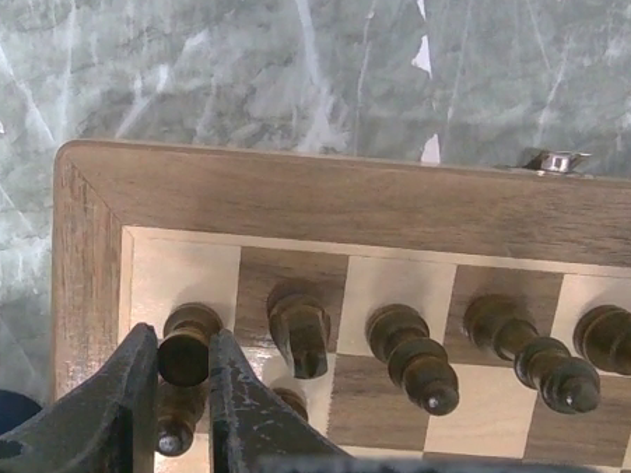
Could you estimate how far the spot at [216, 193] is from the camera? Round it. Maybe 17cm.
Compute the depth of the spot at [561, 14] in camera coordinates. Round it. About 19cm from the camera.
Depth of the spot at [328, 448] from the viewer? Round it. Around 8cm.
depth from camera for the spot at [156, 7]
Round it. 18cm from the camera.
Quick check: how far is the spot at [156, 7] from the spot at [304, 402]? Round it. Around 13cm, point to point.
